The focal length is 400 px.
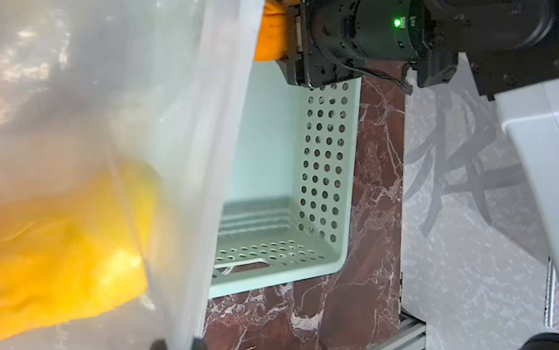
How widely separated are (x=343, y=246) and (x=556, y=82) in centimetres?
27.0

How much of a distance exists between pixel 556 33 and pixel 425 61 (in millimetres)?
72

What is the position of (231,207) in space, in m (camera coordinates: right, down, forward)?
(-0.058, 0.035, 0.463)

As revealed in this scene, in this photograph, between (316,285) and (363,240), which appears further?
(363,240)

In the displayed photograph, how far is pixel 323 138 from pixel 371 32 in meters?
0.19

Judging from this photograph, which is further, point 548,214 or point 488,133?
point 488,133

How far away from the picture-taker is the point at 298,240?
18.76 inches

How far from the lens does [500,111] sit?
262 mm

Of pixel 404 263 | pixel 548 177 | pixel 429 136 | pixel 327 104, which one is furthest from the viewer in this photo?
pixel 404 263

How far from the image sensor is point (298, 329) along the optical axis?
58.1cm

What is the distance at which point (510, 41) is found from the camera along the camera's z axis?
0.765 ft

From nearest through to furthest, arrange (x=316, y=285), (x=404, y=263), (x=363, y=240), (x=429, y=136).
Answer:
(x=316, y=285)
(x=363, y=240)
(x=429, y=136)
(x=404, y=263)

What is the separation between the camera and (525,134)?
258 millimetres

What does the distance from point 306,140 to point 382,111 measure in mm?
197

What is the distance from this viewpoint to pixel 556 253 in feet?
0.91

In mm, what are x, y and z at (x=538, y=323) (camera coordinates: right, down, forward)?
(348, 190, 693)

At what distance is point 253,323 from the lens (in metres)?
0.52

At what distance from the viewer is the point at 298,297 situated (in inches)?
22.53

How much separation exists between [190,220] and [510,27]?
209 millimetres

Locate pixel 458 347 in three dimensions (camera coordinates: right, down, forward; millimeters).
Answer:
(278, 262, 780)

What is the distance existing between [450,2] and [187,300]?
22.9cm

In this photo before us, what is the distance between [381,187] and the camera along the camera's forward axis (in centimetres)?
67.3
